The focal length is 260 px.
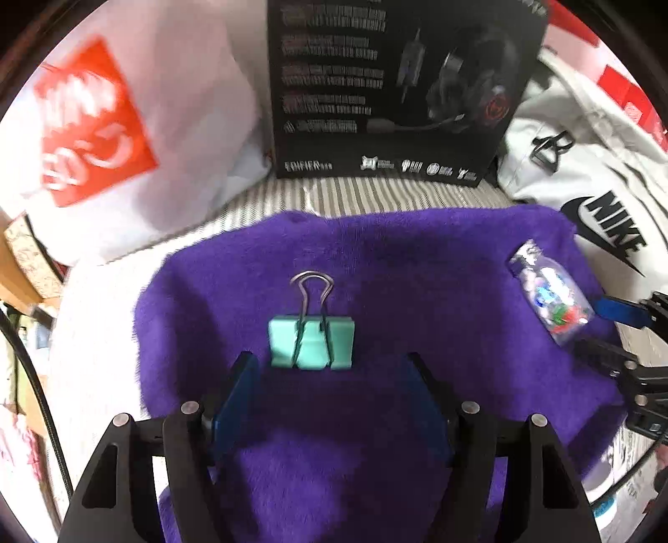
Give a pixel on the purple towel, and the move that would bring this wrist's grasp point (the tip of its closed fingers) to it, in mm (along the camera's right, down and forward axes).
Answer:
[375,267], offset (28, -49, 27)

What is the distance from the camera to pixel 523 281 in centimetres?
15.7

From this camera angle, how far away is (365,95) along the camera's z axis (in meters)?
0.143

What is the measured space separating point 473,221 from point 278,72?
16.7 centimetres

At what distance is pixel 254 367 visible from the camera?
4.19 inches

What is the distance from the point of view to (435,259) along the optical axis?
16.5 centimetres

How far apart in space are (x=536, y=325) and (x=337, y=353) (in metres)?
0.156

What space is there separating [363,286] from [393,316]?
2.6cm

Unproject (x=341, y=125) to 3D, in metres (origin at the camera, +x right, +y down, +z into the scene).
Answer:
(0.009, -0.125, 0.166)

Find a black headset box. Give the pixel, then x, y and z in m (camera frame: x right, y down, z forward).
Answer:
(396, 87), at (0.048, -0.145, 0.137)

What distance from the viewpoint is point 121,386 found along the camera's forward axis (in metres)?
0.119

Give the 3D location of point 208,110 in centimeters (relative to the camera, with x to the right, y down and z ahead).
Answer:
(-7.0, -10.3, 10.7)

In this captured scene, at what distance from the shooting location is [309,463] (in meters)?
0.107

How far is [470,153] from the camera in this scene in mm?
189

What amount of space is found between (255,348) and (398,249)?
103 millimetres

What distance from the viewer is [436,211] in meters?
0.149

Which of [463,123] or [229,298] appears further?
[463,123]

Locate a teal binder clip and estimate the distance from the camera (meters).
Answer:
(311, 343), 0.124 meters

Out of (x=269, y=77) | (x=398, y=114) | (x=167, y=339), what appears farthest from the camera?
(x=398, y=114)

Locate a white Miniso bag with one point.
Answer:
[117, 138]

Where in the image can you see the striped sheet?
[375, 196]
